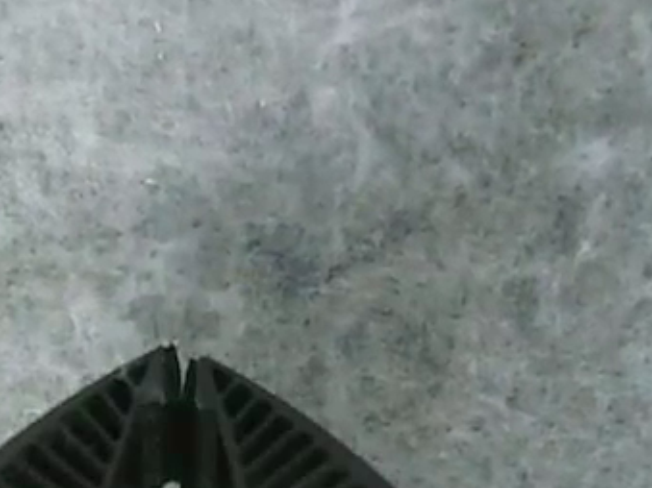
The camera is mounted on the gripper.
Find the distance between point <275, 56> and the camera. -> It's roughly 0.139 meters from the lens.
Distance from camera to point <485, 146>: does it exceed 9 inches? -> nope
